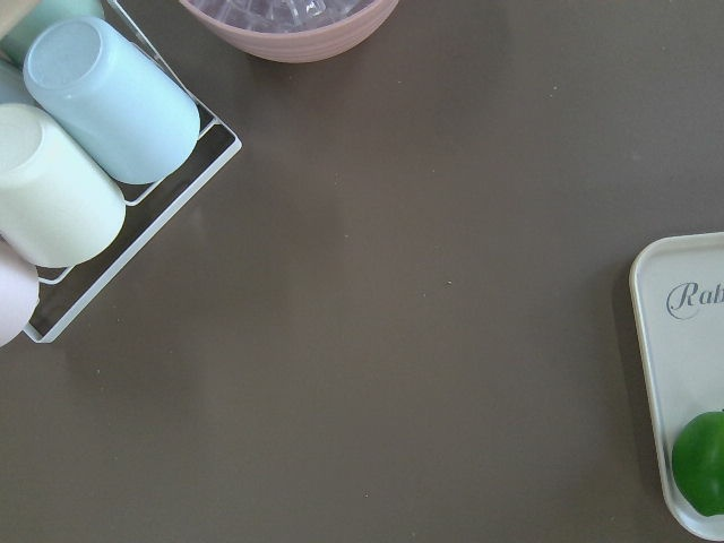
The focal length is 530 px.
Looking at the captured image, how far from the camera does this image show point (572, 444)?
1.294 feet

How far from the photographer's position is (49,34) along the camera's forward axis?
0.935 ft

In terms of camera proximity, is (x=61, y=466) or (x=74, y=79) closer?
(x=74, y=79)

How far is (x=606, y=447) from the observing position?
1.289 ft

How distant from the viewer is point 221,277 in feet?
1.38

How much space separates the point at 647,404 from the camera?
396mm

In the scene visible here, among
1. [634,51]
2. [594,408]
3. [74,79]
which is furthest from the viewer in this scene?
[634,51]

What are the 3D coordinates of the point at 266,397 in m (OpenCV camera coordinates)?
(-0.074, 0.095, 0.408)

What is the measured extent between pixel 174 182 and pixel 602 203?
34.5 cm

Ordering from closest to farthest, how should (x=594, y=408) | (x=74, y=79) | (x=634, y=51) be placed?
(x=74, y=79) < (x=594, y=408) < (x=634, y=51)

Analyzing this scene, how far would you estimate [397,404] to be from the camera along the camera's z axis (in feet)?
1.32

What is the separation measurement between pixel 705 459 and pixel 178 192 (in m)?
0.43

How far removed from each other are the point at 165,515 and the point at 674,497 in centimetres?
37.7

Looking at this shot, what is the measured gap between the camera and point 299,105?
1.441 feet

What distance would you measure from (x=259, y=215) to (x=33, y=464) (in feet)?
0.86

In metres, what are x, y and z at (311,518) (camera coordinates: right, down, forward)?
(-0.038, 0.183, 0.394)

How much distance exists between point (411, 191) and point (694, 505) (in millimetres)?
301

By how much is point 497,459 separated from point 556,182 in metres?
0.22

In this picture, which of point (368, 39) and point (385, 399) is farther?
point (368, 39)

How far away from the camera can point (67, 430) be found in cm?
41.0

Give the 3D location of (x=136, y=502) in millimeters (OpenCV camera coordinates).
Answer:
(-173, 174, 401)

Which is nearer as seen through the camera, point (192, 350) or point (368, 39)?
point (192, 350)

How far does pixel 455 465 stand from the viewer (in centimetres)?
39.6
